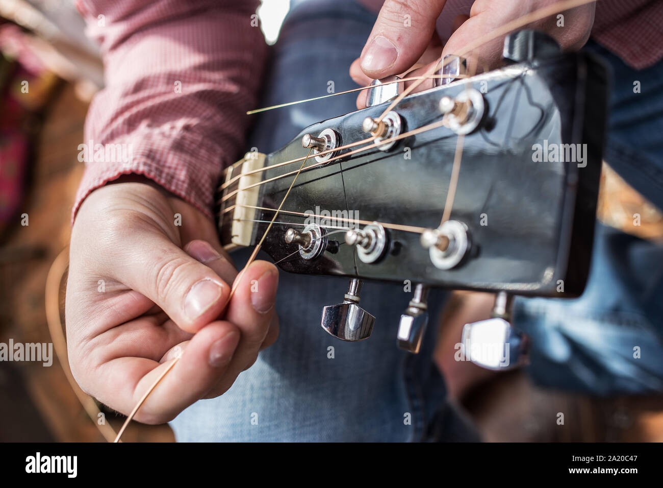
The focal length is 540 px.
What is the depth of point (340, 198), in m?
0.286
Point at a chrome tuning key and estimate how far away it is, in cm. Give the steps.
Pixel: (496, 338)
Opposite edges: (492, 369), (502, 291)
Size in pixels = √((502 - 492)² + (369 - 291)²) = 79 px
Physical size ≈ 3.1 cm
Depth = focal length · physical size / size in pixels = 540 · 3.1 / 79 = 21.2 cm
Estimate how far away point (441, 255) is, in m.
0.230
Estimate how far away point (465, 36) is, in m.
0.261
